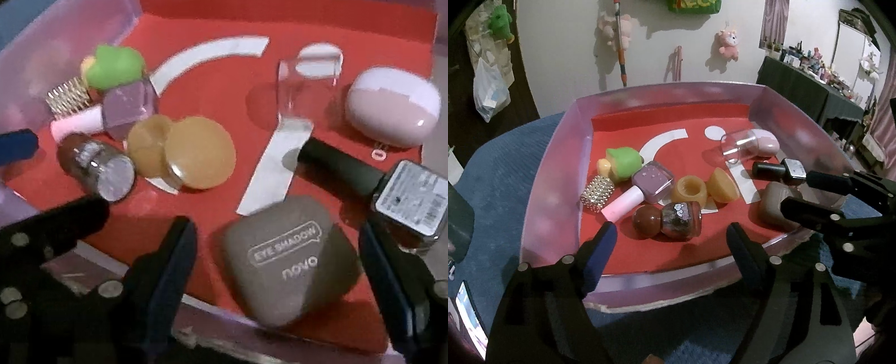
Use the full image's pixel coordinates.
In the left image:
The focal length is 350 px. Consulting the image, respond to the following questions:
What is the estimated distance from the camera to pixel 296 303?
124 millimetres

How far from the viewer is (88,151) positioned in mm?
176

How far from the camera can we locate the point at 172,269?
9.6 cm

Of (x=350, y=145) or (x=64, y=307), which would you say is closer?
(x=64, y=307)

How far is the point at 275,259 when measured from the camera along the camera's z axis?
0.133 m

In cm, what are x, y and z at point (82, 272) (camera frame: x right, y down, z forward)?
(-6.4, 4.1, 14.2)

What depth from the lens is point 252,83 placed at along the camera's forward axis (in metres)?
0.220

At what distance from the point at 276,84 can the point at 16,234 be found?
0.174 m

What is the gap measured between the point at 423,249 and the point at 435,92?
85 mm

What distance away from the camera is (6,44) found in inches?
14.72

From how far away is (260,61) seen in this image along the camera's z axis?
9.03 inches

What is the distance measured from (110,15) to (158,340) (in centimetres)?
28.2

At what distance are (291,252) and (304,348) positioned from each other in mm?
38

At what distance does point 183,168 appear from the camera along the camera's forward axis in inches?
6.60

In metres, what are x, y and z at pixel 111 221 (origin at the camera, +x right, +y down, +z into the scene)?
(-0.062, 0.023, 0.184)

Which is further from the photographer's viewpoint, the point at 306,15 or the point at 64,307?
the point at 306,15

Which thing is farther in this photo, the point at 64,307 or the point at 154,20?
the point at 154,20
